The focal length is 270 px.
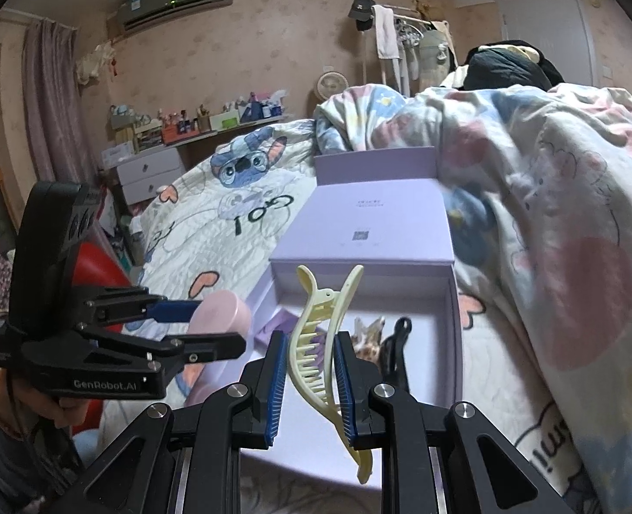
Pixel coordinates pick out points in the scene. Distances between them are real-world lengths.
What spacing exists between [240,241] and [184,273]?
4.82 inches

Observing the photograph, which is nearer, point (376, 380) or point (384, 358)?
point (376, 380)

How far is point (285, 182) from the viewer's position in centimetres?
70.5

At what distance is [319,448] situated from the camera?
19.2 centimetres

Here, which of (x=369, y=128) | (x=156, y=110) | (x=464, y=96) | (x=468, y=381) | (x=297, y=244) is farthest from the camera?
(x=156, y=110)

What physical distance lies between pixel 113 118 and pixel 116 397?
194.0cm

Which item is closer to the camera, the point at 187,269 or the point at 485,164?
the point at 485,164

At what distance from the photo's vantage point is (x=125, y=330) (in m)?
0.342

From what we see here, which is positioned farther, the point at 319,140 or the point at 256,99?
the point at 256,99

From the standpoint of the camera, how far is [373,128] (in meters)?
0.612

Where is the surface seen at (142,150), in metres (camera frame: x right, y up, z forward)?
(-1.176, 0.739, 1.452)

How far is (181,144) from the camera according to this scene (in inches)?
51.96

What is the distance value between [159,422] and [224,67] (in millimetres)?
2052

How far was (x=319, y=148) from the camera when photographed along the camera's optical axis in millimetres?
804

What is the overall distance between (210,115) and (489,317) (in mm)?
1920

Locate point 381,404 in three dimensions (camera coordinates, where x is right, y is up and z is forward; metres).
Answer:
(0.020, -0.043, 0.069)

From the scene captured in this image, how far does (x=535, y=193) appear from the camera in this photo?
0.708ft

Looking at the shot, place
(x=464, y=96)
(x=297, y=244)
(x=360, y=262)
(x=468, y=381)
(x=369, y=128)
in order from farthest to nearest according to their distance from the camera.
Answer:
(x=369, y=128) > (x=464, y=96) > (x=297, y=244) > (x=360, y=262) > (x=468, y=381)

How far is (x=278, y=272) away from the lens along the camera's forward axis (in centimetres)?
34.3

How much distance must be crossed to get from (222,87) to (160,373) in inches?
77.60

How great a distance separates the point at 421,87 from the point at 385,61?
333 millimetres

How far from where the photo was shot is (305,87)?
1.673 meters

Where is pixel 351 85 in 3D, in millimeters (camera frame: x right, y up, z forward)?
(270, 1309, 1731)
